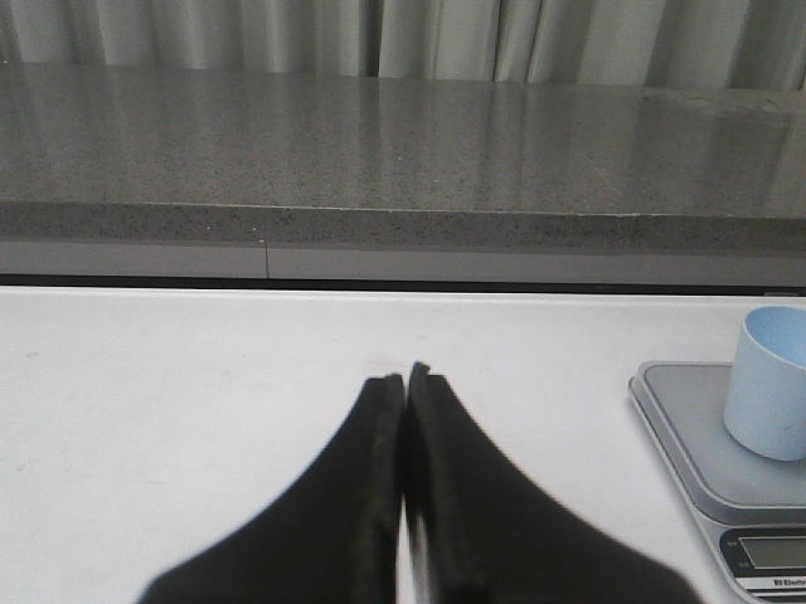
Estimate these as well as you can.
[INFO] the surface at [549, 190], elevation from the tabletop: 9.3 cm.
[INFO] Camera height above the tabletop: 34.4 cm.
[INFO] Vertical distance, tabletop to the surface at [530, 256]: 4.1 cm.
